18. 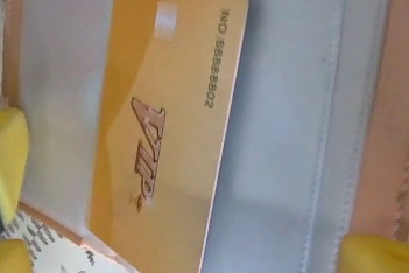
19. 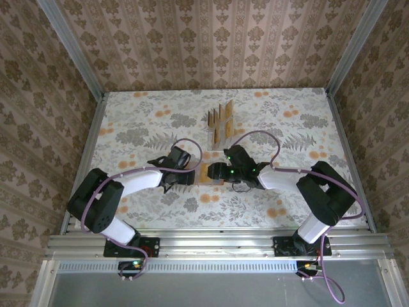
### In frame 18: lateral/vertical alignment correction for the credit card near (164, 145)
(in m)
0.005 meters left; 0.002 meters up

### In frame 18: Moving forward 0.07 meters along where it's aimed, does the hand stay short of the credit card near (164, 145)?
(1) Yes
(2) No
(2)

